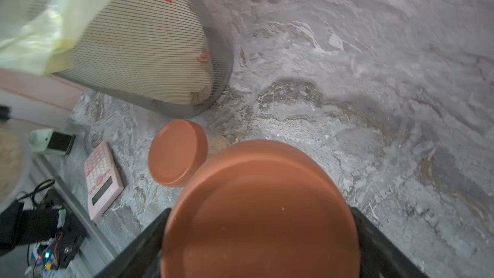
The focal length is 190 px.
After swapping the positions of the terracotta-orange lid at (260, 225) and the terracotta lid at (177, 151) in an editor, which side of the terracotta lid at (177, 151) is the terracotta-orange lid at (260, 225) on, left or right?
left
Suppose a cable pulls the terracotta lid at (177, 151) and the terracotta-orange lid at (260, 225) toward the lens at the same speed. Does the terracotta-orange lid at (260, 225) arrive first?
yes
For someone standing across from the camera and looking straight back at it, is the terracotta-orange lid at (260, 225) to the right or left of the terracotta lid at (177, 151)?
left
